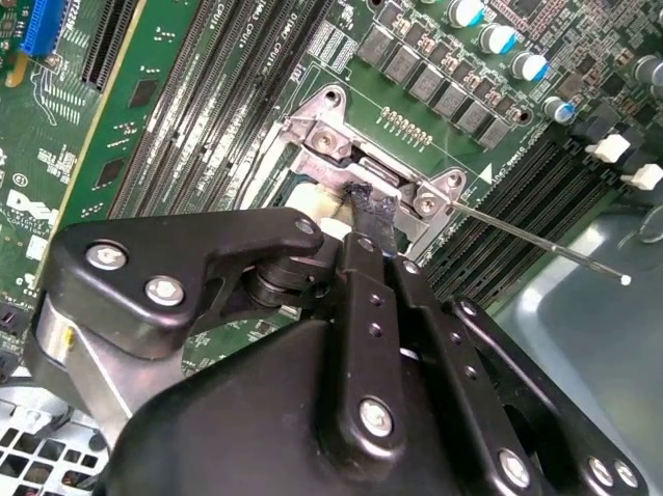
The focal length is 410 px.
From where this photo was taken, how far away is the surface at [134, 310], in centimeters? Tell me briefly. The depth is 6.4 cm.
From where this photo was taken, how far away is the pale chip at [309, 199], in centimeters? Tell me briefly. The depth is 15.1 cm.
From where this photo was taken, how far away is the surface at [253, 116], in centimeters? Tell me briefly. The depth is 14.1 cm.
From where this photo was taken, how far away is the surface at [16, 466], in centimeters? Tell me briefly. The depth is 22.3 cm.
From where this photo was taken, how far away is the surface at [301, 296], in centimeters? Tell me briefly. The depth is 11.3 cm.
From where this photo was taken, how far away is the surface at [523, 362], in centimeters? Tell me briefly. The depth is 10.6 cm.
